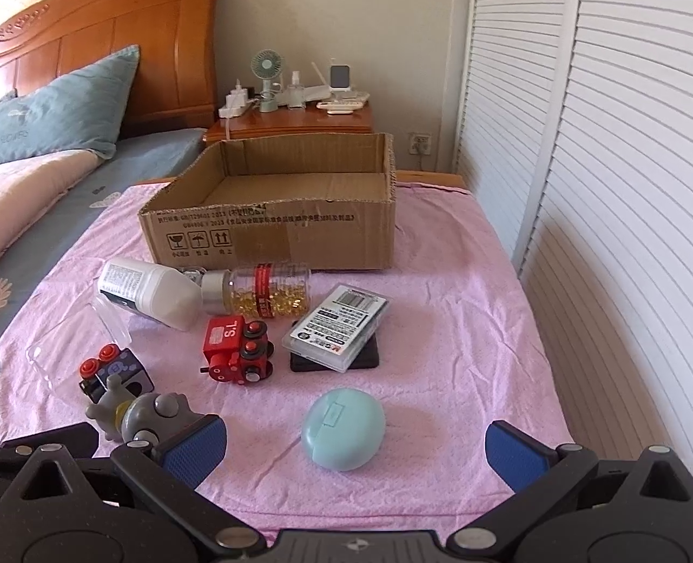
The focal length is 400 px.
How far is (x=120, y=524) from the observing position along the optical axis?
5.0 centimetres

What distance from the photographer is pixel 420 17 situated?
1175 mm

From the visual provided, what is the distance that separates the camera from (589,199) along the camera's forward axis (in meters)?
0.522

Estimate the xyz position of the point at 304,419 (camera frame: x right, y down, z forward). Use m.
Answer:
(-0.028, 0.089, 0.249)

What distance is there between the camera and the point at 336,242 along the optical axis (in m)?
0.374

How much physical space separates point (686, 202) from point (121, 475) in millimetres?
499

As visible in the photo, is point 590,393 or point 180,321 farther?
point 590,393

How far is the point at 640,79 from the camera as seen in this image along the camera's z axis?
0.360m

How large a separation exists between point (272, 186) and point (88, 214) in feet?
1.647

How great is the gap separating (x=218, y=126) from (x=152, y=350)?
962mm

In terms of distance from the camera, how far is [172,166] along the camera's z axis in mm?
940

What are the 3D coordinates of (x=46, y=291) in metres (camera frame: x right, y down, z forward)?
(-0.373, 0.000, 0.400)

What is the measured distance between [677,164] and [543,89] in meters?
0.447

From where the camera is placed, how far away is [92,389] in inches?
10.18

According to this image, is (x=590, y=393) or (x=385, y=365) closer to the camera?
(x=385, y=365)

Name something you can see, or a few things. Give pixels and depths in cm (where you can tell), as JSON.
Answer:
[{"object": "pink cloth", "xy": [451, 308], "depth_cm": 35.9}, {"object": "clear labelled case", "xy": [338, 324]}, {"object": "teal egg-shaped case", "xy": [342, 428], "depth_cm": 23.5}]

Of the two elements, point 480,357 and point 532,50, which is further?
point 532,50

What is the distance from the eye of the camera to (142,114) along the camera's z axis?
116.8 centimetres
